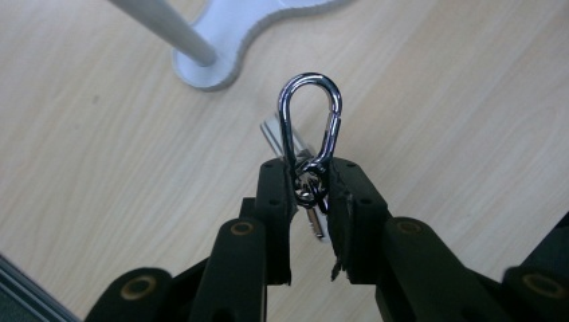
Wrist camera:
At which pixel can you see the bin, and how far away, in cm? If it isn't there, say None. None
